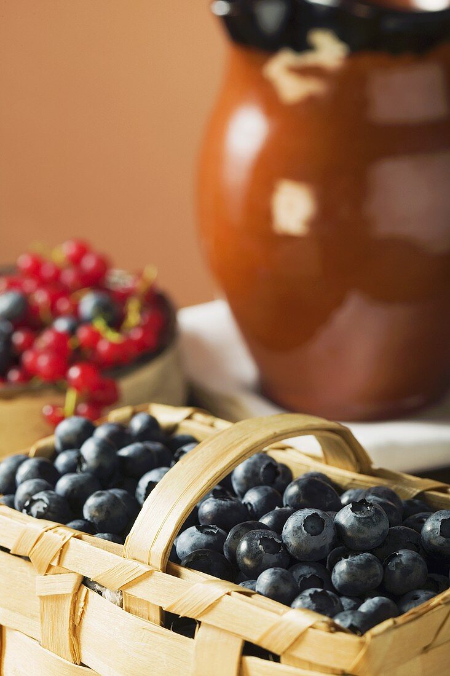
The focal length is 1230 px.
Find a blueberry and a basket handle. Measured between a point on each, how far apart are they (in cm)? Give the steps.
Blueberry: at (361, 525), depth ≈ 34.2 cm
Basket handle: at (219, 466), depth ≈ 34.3 cm
Gap across the image ≈ 4.3 cm
Depth gap = 34.3 - 34.2 = 0.1 cm
Straight-line distance = sqrt(gap across the image^2 + depth gap^2) = sqrt(4.3^2 + 0.1^2) = 4.3 cm
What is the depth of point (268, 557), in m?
0.338
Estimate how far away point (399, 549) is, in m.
0.348
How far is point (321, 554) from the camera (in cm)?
34.3
